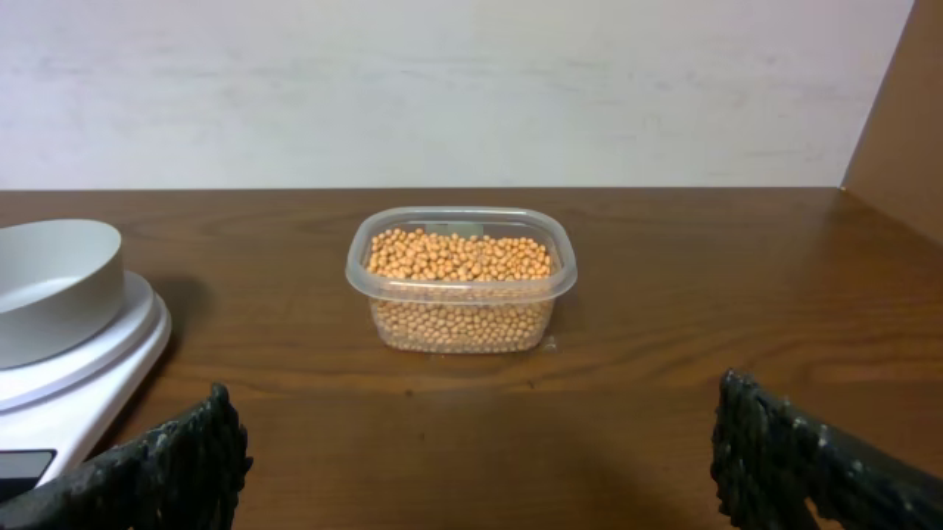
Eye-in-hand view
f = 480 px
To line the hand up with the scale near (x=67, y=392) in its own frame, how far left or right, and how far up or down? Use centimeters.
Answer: 23cm to the left / 11cm down
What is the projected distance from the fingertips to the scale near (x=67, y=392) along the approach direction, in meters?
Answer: 0.15m
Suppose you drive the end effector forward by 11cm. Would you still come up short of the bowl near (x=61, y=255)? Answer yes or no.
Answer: yes
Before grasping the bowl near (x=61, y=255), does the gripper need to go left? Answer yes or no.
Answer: yes
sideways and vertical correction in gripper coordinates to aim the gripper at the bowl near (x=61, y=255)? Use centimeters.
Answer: 28cm to the left / 6cm down
